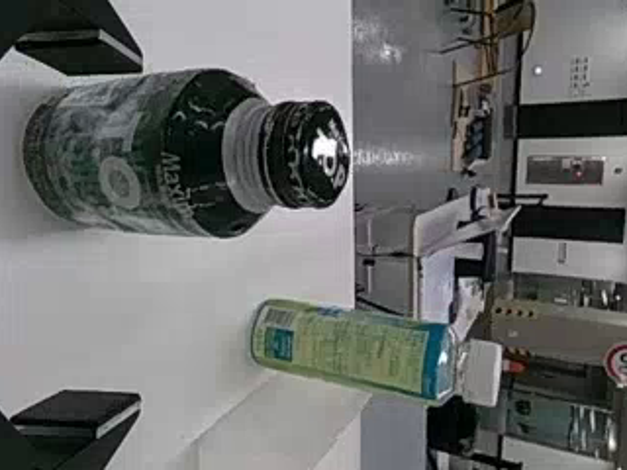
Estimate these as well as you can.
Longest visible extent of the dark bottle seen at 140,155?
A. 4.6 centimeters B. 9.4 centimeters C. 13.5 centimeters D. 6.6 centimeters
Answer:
C
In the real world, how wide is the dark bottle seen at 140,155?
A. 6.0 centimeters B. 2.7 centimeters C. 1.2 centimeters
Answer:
A
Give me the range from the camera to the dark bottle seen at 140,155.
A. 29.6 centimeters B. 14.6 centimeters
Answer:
B
